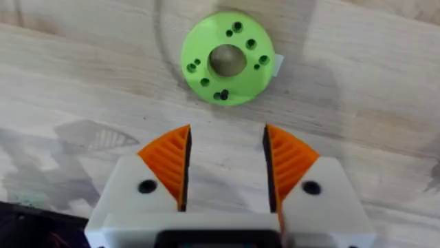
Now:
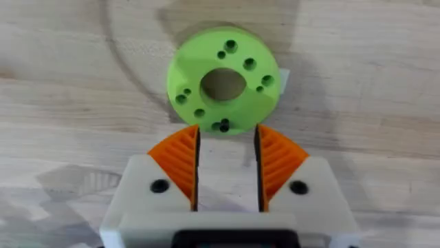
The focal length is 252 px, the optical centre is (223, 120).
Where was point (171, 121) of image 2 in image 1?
[179, 89]
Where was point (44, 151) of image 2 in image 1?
[66, 104]
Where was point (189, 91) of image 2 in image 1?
[199, 62]
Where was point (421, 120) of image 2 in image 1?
[392, 115]
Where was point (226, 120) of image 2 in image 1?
[226, 91]
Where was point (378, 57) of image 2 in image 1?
[358, 54]
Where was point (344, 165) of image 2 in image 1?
[323, 150]
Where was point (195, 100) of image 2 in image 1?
[203, 70]
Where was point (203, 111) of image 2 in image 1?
[208, 81]
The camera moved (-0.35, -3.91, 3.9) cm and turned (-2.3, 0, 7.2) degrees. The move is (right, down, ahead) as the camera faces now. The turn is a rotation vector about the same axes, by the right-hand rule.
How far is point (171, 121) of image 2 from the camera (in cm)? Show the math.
Same point in image 1: (179, 89)
Lens distortion: small
Corrected for the turn = (179, 89) rotated by (2.3, 0, -7.2) degrees = (175, 85)
Shift in y = 85 - 121 = -36 px
Pixels from centre = 85 - 120 = -35 px
Depth = (focal length × move down - pixels from centre × move ahead) / shift = (252 × (-3.91) - (-35) × 3.9) / (-36) = (-985.32 - (-136.5)) / (-36) = -848.82 / (-36) = 23.6 cm
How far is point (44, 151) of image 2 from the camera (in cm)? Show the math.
Same point in image 1: (66, 104)
Lens distortion: small
Corrected for the turn = (66, 104) rotated by (2.3, 0, -7.2) degrees = (64, 114)
Shift in y = 114 - 151 = -37 px
Pixels from centre = 114 - 120 = -6 px
Depth = (focal length × move down - pixels from centre × move ahead) / shift = (252 × (-3.91) - (-6) × 3.9) / (-37) = (-985.32 - (-23.4)) / (-37) = -961.92 / (-37) = 26.0 cm
